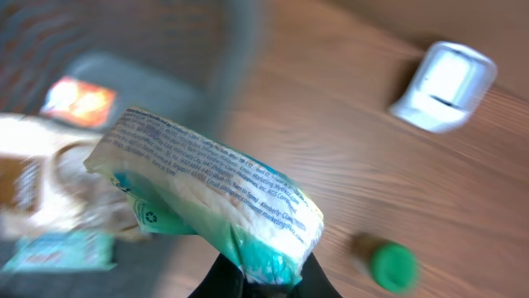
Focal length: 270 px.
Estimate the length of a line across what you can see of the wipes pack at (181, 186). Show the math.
Physical size ~ 7.1 cm
Endpoints: (96, 145), (312, 249)
Size in pixels = sqrt((312 - 96)**2 + (249 - 145)**2) = 240 px
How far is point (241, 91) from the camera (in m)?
0.460
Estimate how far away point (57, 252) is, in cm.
34.7
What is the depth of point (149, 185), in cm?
7.5
